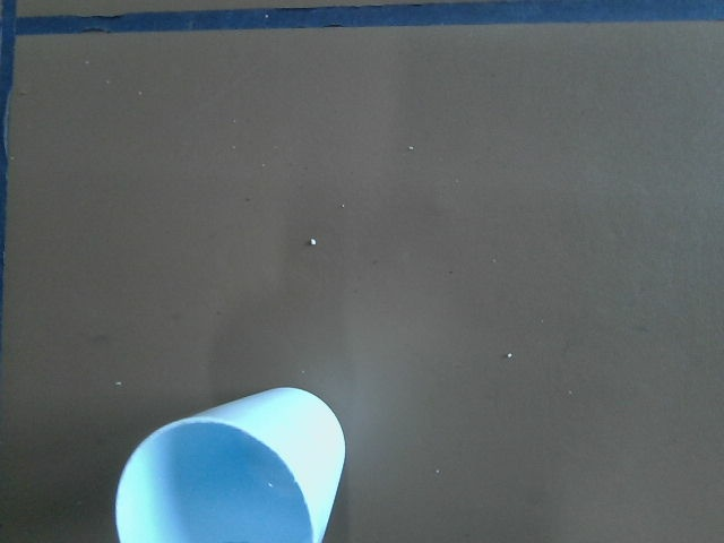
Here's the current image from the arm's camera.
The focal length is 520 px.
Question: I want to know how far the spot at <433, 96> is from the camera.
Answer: Estimated at 24.6 cm.

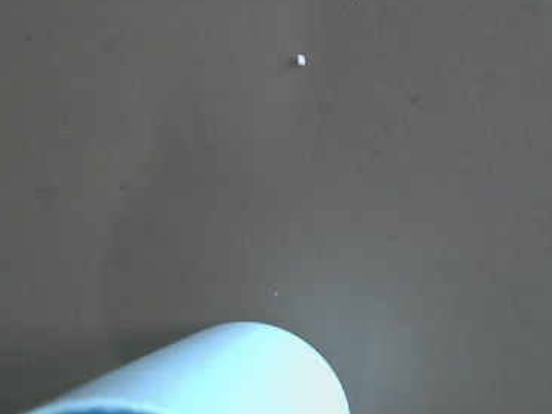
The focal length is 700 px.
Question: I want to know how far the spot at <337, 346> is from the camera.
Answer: Estimated at 19.8 cm.

